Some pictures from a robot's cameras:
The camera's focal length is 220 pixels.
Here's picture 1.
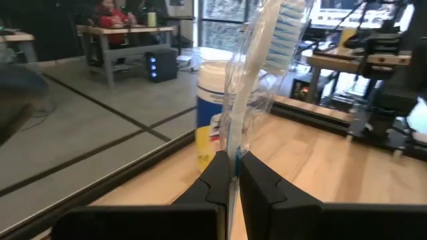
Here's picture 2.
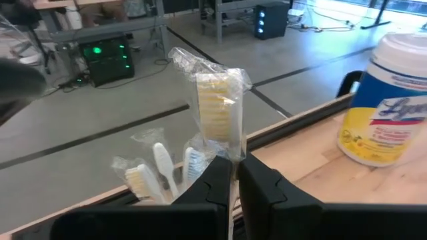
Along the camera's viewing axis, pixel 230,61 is 3.00 metres out.
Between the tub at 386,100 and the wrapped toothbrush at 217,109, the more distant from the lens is the tub.
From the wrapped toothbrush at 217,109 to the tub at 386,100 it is 0.35 metres.
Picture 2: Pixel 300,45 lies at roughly 3.40 metres from the camera.
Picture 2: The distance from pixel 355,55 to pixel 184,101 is 2.55 metres.
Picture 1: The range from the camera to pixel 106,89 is 3.35 metres.
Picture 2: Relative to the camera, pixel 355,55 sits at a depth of 3.02 metres.
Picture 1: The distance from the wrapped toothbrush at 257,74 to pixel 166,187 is 0.35 metres.
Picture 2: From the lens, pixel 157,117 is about 2.00 metres away.
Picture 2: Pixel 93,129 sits 1.89 metres from the camera.
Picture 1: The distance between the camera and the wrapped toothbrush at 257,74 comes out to 0.10 metres.
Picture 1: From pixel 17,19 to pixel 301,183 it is 4.89 metres.
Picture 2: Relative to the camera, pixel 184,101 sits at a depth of 2.21 metres.
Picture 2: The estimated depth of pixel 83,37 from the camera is 2.36 metres.
